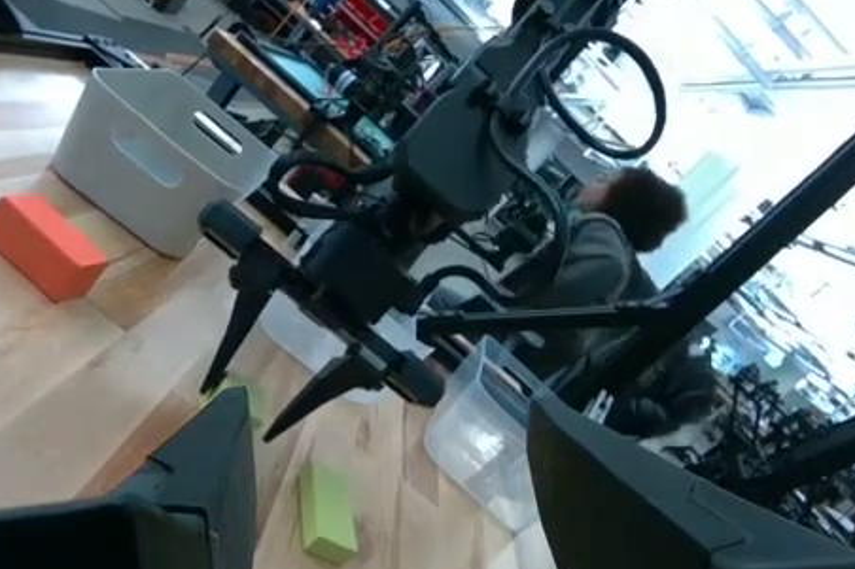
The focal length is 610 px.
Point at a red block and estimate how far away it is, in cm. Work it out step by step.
Position in the image: (44, 244)
Opposite edges: (20, 272), (65, 221)
Size in the image = √((65 − 20)² + (272 − 221)²) = 68 px
Physical size ≈ 3.9 cm
Distance from the camera = focal length × physical size / size in the image = 610 × 3.9 / 68 = 35.0 cm
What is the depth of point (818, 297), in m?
3.544
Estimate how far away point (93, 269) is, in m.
0.366
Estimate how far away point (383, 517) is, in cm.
43.0
